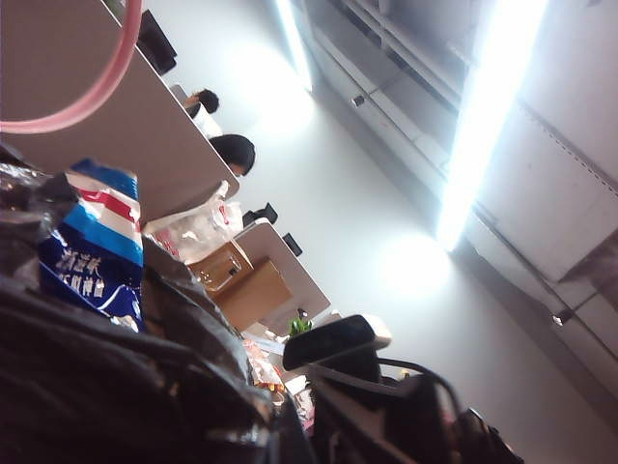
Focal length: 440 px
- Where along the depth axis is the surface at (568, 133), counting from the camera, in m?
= 2.632
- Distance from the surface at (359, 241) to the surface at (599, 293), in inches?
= 95.8
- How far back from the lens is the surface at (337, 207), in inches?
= 211.7
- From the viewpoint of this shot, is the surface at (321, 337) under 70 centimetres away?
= Yes.
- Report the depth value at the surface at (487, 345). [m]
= 4.731
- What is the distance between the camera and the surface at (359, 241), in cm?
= 519.8
